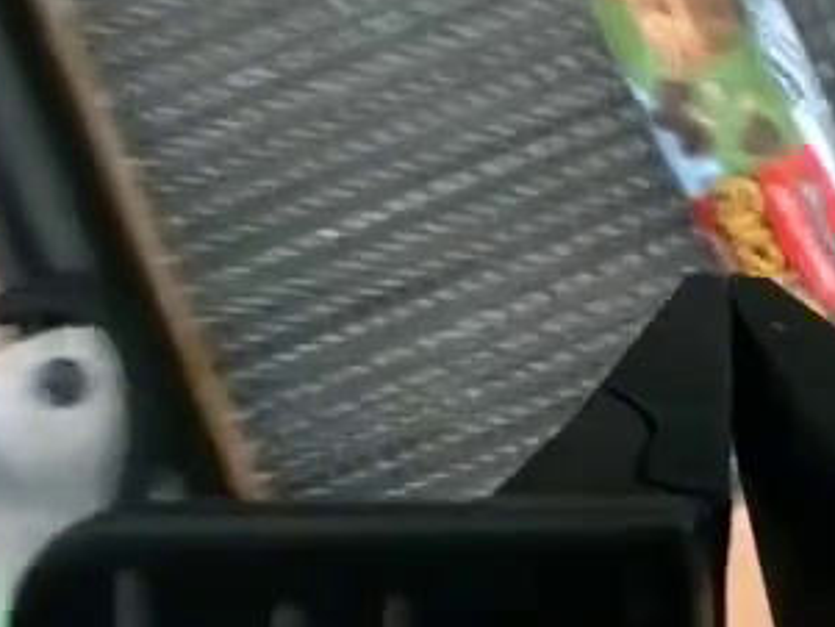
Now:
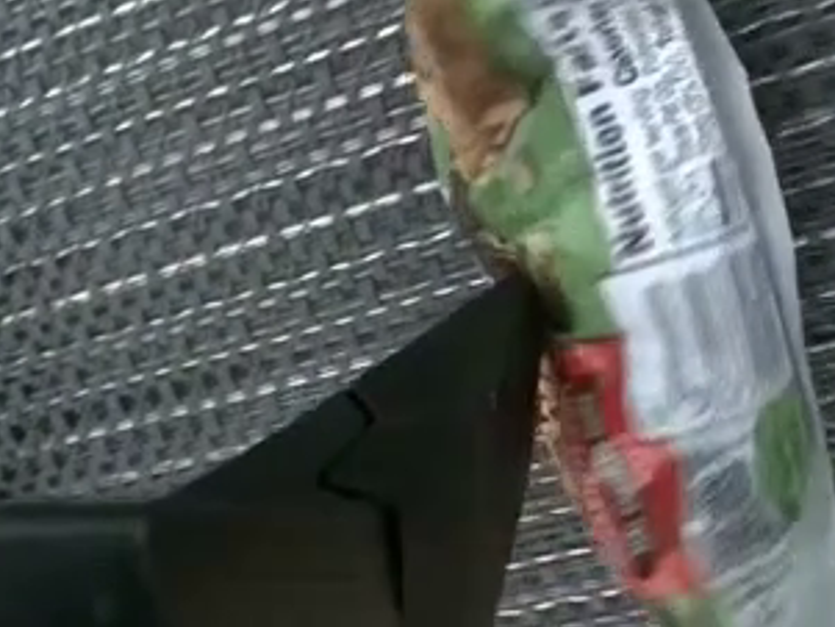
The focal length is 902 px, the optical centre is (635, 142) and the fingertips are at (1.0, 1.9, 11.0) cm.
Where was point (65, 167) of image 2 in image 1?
[331, 142]
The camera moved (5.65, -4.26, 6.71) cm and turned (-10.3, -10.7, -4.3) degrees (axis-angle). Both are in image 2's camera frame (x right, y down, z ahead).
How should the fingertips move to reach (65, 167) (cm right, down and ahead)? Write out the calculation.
In image 1: (331, 142)
Lens distortion: small
Corrected for the turn = (331, 142) rotated by (10.3, 10.7, 4.3) degrees = (513, -35)
Disparity in x = 513 − 65 = 448 px
Pixels from centre = 513 − 635 = -122 px
Depth = (focal length × move right − pixels from centre × move ahead) / disparity = (902 × 5.65 − (-122) × 6.71) / 448 = (5096.3 − (-818.62)) / 448 = 5914.92 / 448 = 13.2 cm
Right of the camera = (x − centre x) × depth / focal length = (65 − 635) × 13.2 / 902 = -8.3 cm
Down from the camera = (y − centre y) × depth / focal length = (167 − 142) × 13.2 / 902 = 0.4 cm
Offset = (right, down, depth) − fingertips = (-8.3, 0.4, 13.2) − (1.0, 1.9, 11.0) = (-9.3, -1.5, 2.2) cm
Between the fingers? no
